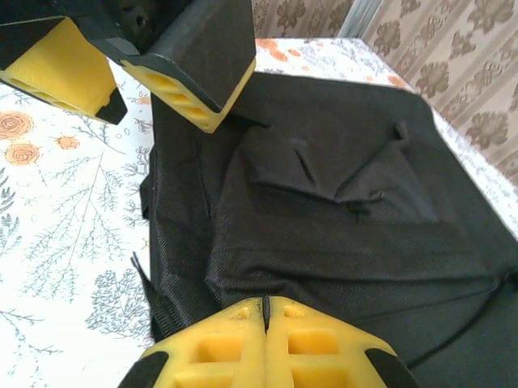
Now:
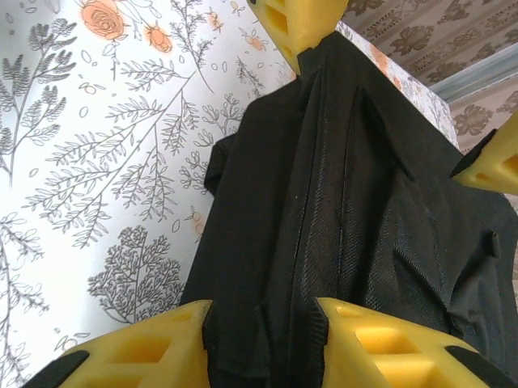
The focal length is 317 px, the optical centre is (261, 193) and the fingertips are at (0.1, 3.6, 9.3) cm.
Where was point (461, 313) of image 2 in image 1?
[357, 197]
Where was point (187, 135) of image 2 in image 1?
[117, 193]
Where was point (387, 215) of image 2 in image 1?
[233, 163]
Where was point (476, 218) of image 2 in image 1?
[372, 118]
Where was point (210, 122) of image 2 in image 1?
[132, 175]
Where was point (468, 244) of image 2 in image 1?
[363, 141]
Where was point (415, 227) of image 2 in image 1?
[269, 158]
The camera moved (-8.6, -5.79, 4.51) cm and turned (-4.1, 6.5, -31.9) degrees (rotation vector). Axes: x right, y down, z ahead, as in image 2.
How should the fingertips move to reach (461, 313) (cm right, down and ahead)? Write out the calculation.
Match in image 1: (357, 197)
Lens distortion: small
With the camera's turn undone = (357, 197) rotated by (4.1, -6.5, 31.9) degrees = (310, 215)
Disparity in x = 310 - 461 = -151 px
Pixels from centre = 310 - 261 = 49 px
Depth = (focal length * move right - pixels from centre * move ahead) / disparity = (317 * (-8.6) - 49 * 4.51) / (-151) = (-2726.2 - 220.99) / (-151) = -2947.19 / (-151) = 19.5 cm
Right of the camera ≈ 12.5 cm
Down from the camera ≈ 7.5 cm
Offset = (right, down, depth) - fingertips = (12.5, 7.5, 19.5) - (0.1, 3.6, 9.3) = (12.4, 3.9, 10.2) cm
Would the fingertips close on that exact spot? no
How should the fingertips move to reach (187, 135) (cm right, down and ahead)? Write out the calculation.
Match in image 1: (117, 193)
Lens distortion: small
With the camera's turn undone = (117, 193) rotated by (4.1, -6.5, 31.9) degrees = (101, 79)
Disparity in x = 101 - 187 = -86 px
Pixels from centre = 101 - 261 = -160 px
Depth = (focal length * move right - pixels from centre * move ahead) / disparity = (317 * (-8.6) - (-160) * 4.51) / (-86) = (-2726.2 - (-721.6)) / (-86) = -2004.6 / (-86) = 23.3 cm
Right of the camera = (x - centre x) * depth / focal length = (187 - 261) * 23.3 / 317 = -5.4 cm
Down from the camera = (y - centre y) * depth / focal length = (135 - 193) * 23.3 / 317 = -4.3 cm
Offset = (right, down, depth) - fingertips = (-5.4, -4.3, 23.3) - (0.1, 3.6, 9.3) = (-5.5, -7.9, 14.0) cm
Would the fingertips close on that exact spot? no
